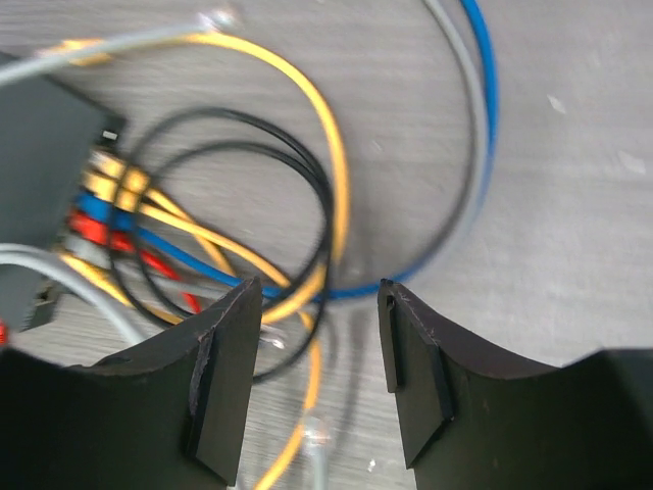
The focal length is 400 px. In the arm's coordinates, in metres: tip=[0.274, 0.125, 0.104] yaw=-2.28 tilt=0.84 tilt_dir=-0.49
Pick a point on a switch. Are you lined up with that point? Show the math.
Switch: at (41, 143)
Where the gripper would land, going straight down: (357, 267)
Offset right in the image ≈ -0.192 m
Offset up in the image ≈ 0.073 m
Image right, in the arm's axes = (cos(yaw), sin(yaw)) = (cos(-2.28), sin(-2.28)) = (-0.651, -0.759)
Image up, in the arm's axes = (-sin(yaw), cos(yaw)) = (0.759, -0.651)
Move = offset right * image right + offset up * image up = -0.192 * (-0.651, -0.759) + 0.073 * (0.759, -0.651) = (0.180, 0.098) m
Goal = tip + move = (0.274, 0.125) + (0.180, 0.098) = (0.454, 0.223) m
Length of the move = sqrt(0.180^2 + 0.098^2) = 0.205 m
Lined up (within 0.02 m)? 0.205 >= 0.02, so no
